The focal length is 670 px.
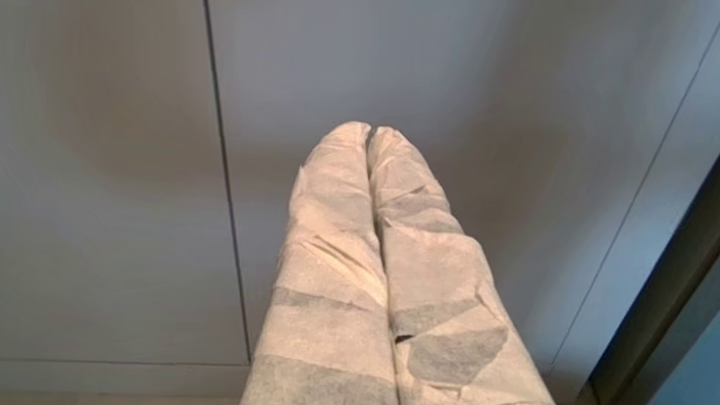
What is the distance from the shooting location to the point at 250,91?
648 millimetres

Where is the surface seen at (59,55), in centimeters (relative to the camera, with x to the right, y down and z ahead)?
(-28.2, -13.7, 60.0)

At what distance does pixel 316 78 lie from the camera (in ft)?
2.110

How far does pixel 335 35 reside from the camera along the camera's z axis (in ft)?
1.997

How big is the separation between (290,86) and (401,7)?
0.132m

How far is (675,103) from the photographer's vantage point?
69.2 cm

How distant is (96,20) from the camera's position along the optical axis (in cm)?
57.8

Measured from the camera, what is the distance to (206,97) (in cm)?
65.1

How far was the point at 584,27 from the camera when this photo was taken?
61.9 cm

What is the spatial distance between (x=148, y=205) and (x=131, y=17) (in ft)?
0.824

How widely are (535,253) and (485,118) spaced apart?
0.788ft

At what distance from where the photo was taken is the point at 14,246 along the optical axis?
79.8 cm

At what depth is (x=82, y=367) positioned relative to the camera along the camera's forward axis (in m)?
1.025

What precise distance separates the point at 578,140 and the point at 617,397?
1.740 ft

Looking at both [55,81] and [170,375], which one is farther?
[170,375]

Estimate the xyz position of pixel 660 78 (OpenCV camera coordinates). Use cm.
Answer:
(28.5, -12.0, 66.7)

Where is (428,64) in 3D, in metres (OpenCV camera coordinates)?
(0.062, -0.131, 0.640)

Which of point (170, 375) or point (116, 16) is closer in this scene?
point (116, 16)

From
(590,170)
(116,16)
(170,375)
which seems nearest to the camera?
(116,16)

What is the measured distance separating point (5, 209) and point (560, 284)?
699 millimetres

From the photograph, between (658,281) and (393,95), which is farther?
(658,281)

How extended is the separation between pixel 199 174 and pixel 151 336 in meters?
0.355

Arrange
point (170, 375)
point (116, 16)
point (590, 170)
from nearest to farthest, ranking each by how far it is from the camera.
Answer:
point (116, 16) < point (590, 170) < point (170, 375)
